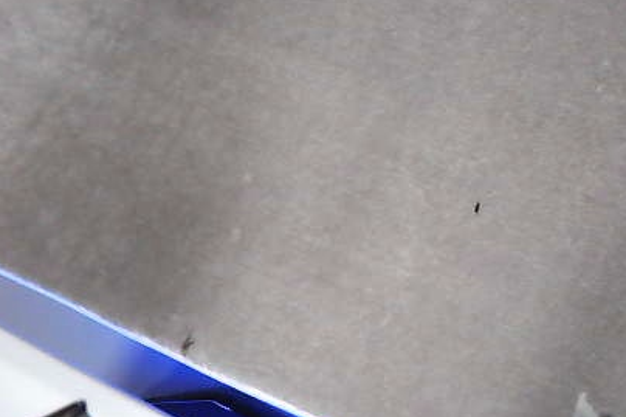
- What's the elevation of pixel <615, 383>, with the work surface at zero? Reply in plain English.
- Its height is 0.0cm.
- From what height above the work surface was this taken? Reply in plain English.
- It's 33.2cm up.
